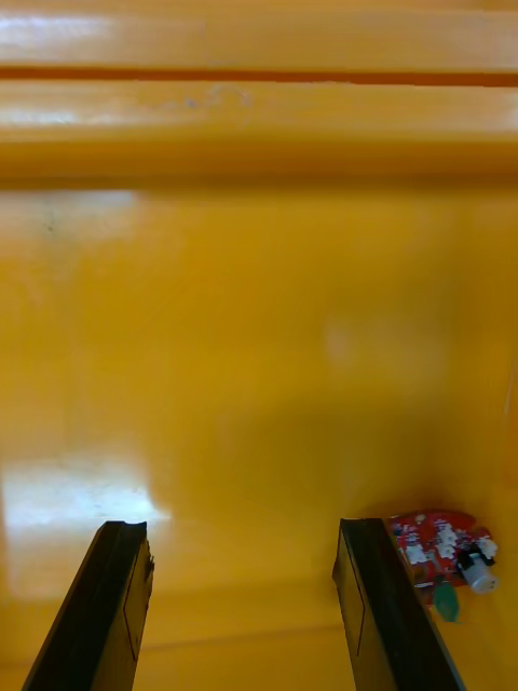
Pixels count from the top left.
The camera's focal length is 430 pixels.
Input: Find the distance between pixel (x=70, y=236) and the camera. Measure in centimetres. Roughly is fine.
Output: roughly 18 centimetres
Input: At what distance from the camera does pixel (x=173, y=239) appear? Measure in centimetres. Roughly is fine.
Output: roughly 18 centimetres
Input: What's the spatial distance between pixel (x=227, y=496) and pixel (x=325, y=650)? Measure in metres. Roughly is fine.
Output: roughly 0.13 metres
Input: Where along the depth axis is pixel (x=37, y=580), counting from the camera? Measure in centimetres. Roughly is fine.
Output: roughly 23 centimetres
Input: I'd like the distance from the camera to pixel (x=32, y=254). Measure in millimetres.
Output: roughly 181 millimetres
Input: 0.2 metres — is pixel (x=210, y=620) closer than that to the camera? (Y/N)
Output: N
